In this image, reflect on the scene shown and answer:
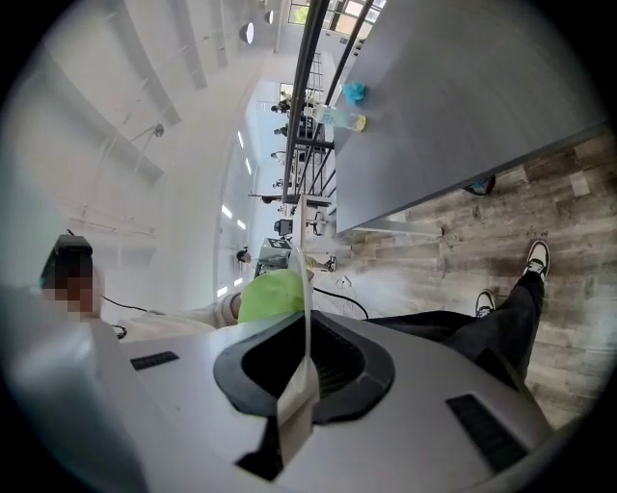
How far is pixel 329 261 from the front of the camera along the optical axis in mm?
2436

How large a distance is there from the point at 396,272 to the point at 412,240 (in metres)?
0.294

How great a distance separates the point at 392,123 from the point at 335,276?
2212 millimetres

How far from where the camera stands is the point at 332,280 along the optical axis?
242.0cm

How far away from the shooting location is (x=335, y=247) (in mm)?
2392

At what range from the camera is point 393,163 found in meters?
0.283

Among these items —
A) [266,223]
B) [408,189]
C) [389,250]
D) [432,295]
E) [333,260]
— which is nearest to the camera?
[408,189]

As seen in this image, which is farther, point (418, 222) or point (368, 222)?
point (418, 222)

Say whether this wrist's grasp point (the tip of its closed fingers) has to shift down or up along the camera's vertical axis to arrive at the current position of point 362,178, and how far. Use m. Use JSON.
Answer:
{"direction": "up", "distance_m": 0.254}

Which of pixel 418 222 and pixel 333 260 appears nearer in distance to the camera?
pixel 418 222

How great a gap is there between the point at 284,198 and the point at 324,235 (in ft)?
3.826

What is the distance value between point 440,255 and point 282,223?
310.7 centimetres

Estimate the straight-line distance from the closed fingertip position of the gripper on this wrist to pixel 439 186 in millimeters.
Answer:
270

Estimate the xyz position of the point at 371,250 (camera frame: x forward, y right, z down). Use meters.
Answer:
(1.399, 0.639, 0.076)

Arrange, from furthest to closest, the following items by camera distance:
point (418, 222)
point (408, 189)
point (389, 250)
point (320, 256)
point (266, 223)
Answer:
1. point (266, 223)
2. point (320, 256)
3. point (389, 250)
4. point (418, 222)
5. point (408, 189)

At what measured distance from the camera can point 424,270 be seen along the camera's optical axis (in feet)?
2.583

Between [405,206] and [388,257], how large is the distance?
103.6 cm

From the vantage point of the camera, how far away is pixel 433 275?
72.0 cm

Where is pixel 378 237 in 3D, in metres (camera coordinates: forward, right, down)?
(1.305, 0.666, -0.057)

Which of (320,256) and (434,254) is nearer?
(434,254)

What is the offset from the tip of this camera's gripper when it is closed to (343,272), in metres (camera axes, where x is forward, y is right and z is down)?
(1.909, 0.509, 0.357)

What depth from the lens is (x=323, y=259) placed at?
2.688 meters

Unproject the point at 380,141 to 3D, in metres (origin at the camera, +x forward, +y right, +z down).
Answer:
(0.324, 0.196, -0.279)

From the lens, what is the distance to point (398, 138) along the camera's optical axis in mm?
259

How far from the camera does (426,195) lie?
204 mm

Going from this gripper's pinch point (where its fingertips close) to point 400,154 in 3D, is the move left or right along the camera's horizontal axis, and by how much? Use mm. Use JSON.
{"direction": "right", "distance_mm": 210}

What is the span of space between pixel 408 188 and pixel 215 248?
278.4cm
